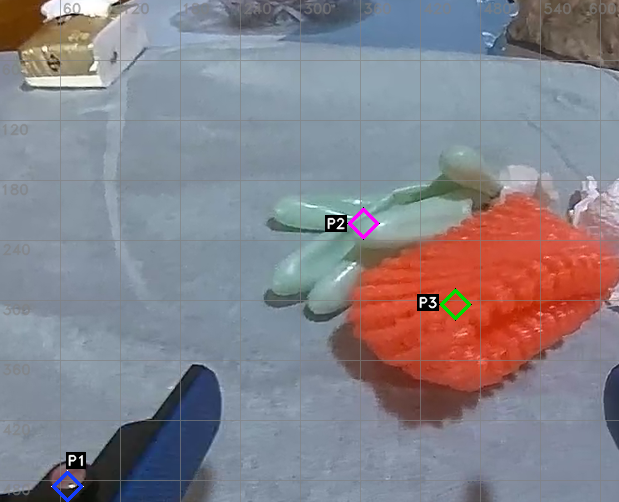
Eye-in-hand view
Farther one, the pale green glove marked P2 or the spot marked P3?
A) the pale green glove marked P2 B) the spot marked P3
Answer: A
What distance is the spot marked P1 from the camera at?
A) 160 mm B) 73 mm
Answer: B
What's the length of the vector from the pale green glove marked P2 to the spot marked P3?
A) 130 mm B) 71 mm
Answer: B
